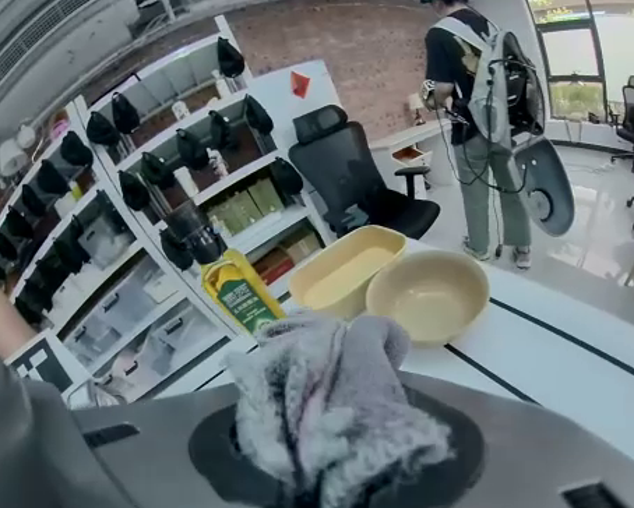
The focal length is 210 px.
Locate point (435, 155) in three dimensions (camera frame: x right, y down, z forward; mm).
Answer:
(1388, -1203, 2193)

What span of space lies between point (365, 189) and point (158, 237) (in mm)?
1393

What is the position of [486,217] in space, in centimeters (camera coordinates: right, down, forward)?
(102.1, -23.7, 104.8)

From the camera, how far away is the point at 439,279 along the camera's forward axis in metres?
0.224

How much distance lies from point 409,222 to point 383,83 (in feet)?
7.010

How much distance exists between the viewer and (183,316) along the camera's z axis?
1488mm

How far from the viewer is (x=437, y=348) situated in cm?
17.6

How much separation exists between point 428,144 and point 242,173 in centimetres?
211.0

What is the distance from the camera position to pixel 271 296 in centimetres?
24.5

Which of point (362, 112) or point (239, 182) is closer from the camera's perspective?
point (239, 182)

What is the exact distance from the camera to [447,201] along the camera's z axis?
1.972 metres

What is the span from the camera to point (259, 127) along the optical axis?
1.219 m

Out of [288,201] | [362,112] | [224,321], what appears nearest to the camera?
[224,321]

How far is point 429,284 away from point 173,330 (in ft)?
5.932

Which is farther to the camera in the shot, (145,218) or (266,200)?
(266,200)

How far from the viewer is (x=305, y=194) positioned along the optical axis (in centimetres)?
152.0

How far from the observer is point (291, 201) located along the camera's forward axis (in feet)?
5.923

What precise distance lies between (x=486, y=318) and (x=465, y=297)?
0.032 m

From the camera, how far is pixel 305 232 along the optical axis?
1.924m

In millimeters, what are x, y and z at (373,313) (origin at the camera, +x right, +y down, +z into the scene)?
(55, 59, 200)

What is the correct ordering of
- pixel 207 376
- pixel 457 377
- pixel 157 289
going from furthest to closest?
pixel 157 289 → pixel 207 376 → pixel 457 377

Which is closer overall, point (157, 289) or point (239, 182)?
point (157, 289)

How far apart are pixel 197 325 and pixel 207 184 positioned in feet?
3.540
